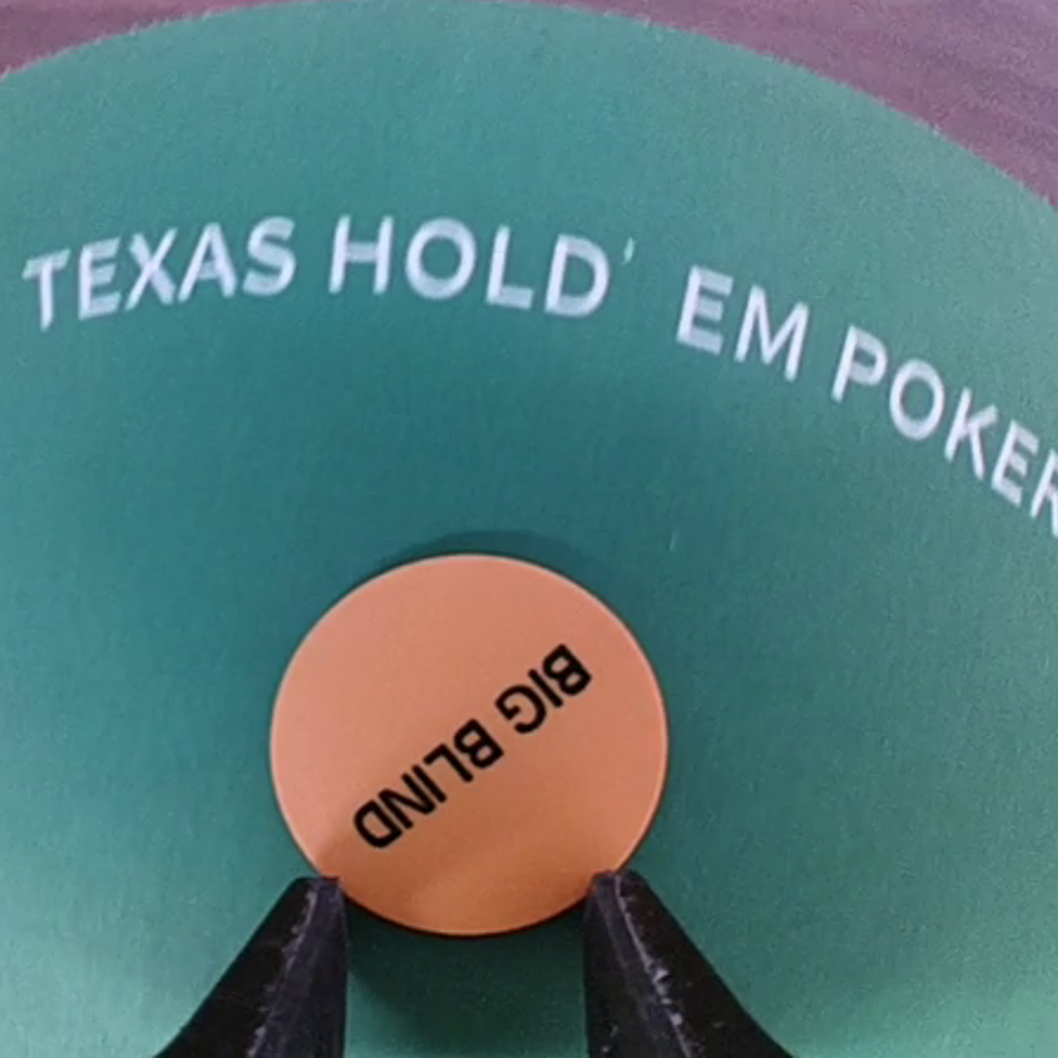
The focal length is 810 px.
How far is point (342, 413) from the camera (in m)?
0.104
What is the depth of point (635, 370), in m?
0.105
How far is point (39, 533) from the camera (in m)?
0.103
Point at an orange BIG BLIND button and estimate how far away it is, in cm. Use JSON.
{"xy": [472, 727], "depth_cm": 9.3}
